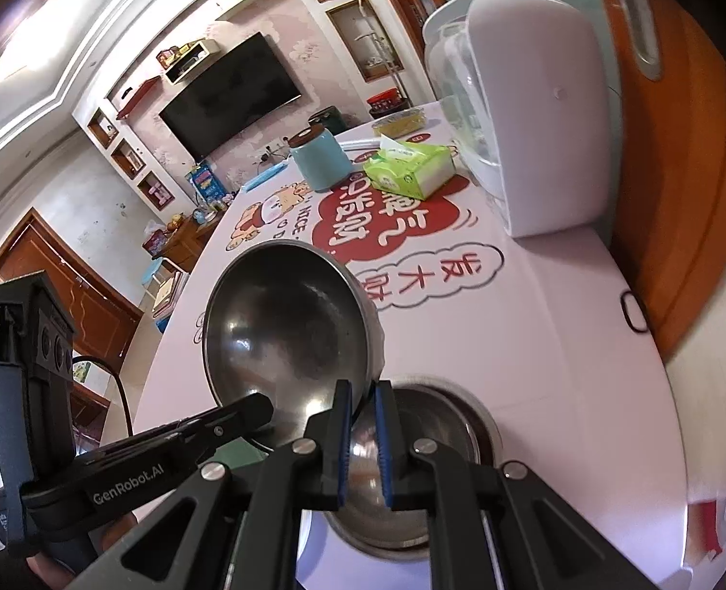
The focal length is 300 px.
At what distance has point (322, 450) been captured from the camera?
0.079 meters

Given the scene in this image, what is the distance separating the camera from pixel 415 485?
0.217ft

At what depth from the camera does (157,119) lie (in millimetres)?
1731

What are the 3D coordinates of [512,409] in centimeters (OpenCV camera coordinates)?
(13.2, 9.9, 22.3)

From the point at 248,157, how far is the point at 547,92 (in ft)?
8.137

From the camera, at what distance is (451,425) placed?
0.589ft

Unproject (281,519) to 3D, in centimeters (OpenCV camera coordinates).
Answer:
(-1.8, 4.8, 4.9)

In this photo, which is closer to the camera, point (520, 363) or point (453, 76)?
point (520, 363)

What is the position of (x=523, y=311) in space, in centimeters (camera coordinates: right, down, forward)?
(16.6, 1.6, 27.5)

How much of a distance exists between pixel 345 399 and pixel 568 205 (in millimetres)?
317

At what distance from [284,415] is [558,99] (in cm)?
32.4

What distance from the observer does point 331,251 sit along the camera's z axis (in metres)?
0.479

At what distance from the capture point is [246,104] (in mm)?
1751

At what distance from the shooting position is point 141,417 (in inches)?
17.93

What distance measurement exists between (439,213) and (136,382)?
297.2 cm

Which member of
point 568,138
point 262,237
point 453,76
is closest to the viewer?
point 568,138

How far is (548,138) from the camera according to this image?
20.6 centimetres

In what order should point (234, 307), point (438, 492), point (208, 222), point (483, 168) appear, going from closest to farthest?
point (438, 492)
point (234, 307)
point (483, 168)
point (208, 222)

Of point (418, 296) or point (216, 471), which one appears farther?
point (418, 296)

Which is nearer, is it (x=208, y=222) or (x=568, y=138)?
(x=568, y=138)

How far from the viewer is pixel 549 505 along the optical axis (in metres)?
0.048

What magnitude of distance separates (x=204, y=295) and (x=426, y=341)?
0.525 meters

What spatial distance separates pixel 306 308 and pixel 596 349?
0.859ft
